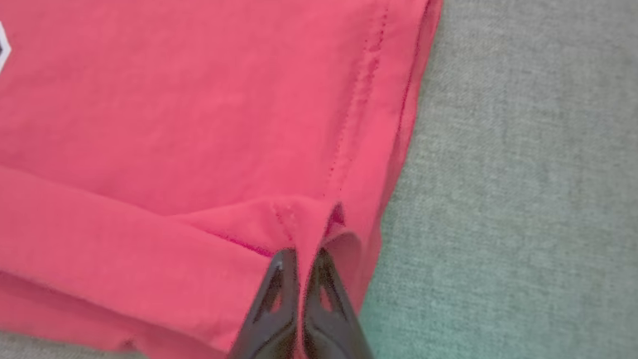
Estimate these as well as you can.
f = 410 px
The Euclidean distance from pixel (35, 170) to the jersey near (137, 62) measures 2 inches.
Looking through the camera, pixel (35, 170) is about 5 inches away.
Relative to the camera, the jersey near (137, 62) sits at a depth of 6 inches.
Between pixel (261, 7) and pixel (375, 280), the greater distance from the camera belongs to pixel (261, 7).
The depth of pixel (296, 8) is 6 inches.
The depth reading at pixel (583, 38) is 6 inches.
